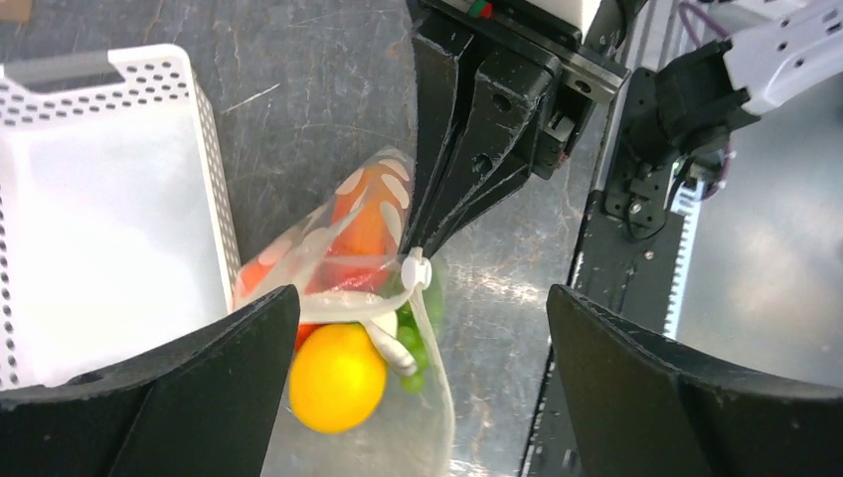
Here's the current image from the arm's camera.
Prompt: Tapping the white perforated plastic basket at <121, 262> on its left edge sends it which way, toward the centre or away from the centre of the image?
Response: toward the centre

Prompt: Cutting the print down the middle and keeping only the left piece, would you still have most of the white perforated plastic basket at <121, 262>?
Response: yes

